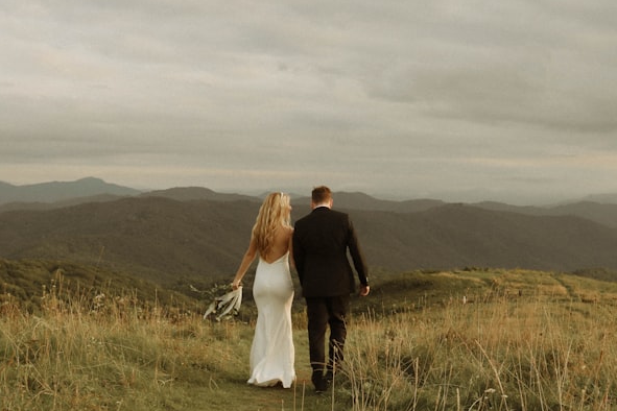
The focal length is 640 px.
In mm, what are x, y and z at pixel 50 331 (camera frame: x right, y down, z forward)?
(-3271, 1604, 8017)

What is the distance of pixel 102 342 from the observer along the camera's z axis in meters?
8.33

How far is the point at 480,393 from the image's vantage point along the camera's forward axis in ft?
23.4

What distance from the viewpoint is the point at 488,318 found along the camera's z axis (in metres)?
12.6

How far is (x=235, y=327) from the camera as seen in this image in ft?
46.9

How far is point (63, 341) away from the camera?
789cm

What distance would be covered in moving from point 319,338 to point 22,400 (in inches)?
153

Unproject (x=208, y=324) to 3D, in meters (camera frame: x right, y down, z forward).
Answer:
(-2.11, 2.53, 13.34)

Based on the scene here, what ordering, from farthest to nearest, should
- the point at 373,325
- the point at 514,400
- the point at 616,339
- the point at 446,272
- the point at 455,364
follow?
1. the point at 446,272
2. the point at 373,325
3. the point at 616,339
4. the point at 455,364
5. the point at 514,400

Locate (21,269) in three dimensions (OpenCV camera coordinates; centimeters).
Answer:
(-2785, 629, 6134)

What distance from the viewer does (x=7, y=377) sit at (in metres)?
6.59

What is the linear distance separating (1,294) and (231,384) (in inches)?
204

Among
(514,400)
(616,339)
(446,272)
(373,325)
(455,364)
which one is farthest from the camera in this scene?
(446,272)

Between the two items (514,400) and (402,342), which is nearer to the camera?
(514,400)

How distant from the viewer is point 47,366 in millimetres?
6979

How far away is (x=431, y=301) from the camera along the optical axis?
2788cm

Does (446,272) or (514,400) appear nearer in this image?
(514,400)

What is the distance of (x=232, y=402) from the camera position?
7.68m

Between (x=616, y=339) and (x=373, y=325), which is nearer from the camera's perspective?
(x=616, y=339)

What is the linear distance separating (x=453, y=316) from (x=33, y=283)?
48.9m

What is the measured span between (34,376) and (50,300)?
3.20 metres

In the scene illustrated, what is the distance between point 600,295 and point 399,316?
48.4ft

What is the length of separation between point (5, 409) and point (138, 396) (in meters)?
1.52
